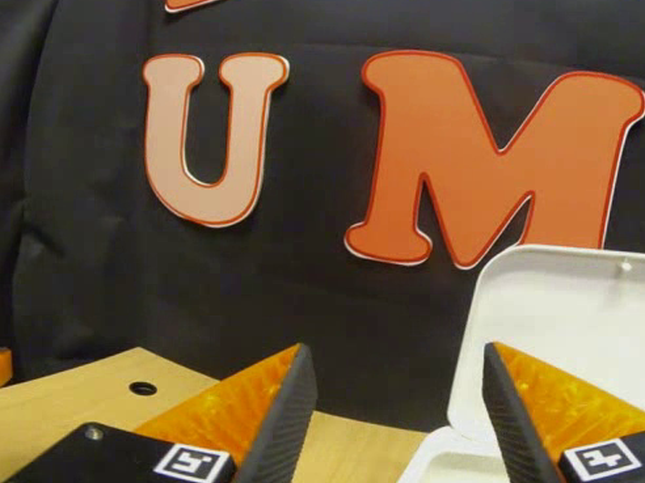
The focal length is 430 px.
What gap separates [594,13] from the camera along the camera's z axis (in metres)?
0.342

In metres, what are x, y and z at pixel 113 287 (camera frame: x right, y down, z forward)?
(-0.445, 0.127, 0.809)

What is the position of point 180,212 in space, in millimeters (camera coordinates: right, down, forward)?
(-244, -48, 688)

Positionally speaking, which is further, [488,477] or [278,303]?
[278,303]

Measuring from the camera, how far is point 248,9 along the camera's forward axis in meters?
0.538

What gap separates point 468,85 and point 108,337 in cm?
88.2

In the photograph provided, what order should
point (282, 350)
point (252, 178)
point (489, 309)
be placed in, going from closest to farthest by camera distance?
point (489, 309) < point (252, 178) < point (282, 350)

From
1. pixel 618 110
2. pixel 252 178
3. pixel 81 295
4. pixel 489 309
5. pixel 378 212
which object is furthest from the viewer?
pixel 81 295

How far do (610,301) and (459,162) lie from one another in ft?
0.964

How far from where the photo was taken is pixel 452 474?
0.852 ft

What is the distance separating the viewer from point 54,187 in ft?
2.261

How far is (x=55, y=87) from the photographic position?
61.7cm

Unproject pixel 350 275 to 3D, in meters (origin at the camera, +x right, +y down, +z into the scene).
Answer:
(0.038, 0.054, 0.576)

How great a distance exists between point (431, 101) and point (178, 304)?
0.601m

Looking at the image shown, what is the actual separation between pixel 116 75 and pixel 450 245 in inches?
26.32

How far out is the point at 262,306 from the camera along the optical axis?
0.666 metres

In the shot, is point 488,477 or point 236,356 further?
point 236,356

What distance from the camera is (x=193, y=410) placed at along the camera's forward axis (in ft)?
0.357

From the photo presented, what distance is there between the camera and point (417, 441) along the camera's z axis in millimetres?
633

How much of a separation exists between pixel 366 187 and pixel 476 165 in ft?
0.472

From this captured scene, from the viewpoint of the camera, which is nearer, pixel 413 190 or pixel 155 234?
pixel 413 190

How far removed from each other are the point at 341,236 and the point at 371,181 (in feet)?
0.317

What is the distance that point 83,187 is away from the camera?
0.713m
